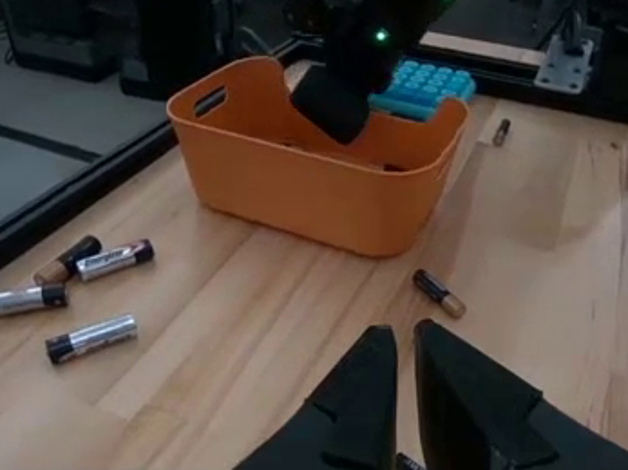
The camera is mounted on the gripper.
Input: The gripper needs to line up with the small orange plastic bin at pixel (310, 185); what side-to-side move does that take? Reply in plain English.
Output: The lateral shift required before the jaws line up with the small orange plastic bin at pixel (310, 185) is 0.03 m to the left.
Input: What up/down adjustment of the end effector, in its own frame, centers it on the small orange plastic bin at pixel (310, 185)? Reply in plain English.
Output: The gripper's vertical error to the small orange plastic bin at pixel (310, 185), expressed in its own frame, is 0.04 m down.
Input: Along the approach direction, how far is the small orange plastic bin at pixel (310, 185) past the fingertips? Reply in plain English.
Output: Projected onto the approach axis, the distance from the fingertips to the small orange plastic bin at pixel (310, 185) comes to 0.28 m.
